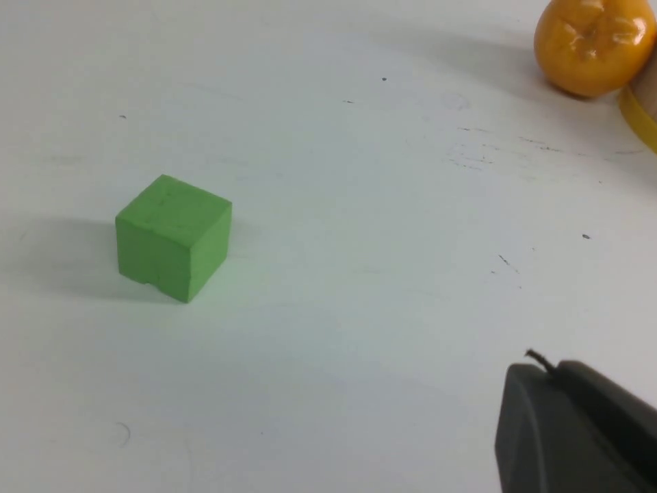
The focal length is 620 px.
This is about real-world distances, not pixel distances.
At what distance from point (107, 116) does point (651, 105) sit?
370 mm

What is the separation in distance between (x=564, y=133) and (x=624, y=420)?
38.3cm

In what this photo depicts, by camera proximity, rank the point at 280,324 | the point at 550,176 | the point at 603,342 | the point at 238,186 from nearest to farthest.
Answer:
the point at 280,324 → the point at 603,342 → the point at 238,186 → the point at 550,176

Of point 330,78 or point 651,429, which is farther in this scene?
point 330,78

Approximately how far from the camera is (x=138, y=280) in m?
0.27

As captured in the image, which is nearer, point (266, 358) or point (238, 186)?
point (266, 358)

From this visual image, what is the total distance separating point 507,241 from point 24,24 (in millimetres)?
339

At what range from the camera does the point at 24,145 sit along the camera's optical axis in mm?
320

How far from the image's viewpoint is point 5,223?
10.93 inches

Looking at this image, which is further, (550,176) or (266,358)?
(550,176)

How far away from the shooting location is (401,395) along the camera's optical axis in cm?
25.3

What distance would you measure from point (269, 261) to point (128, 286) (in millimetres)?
66

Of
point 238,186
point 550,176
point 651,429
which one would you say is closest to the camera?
point 651,429

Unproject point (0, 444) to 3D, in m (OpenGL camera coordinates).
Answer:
(-0.111, -0.067, -0.205)

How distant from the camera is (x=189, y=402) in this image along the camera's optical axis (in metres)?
0.23

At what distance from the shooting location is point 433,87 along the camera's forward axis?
453mm

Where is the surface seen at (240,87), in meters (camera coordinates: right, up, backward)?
(-0.057, 0.104, -0.403)

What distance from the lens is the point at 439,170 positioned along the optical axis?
1.239 ft

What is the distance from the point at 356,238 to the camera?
317 mm

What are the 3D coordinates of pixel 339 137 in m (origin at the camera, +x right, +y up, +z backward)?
(0.007, 0.068, -0.383)

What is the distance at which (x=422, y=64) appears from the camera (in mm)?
479

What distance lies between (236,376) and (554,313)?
0.16 metres

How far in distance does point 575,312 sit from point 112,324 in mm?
218
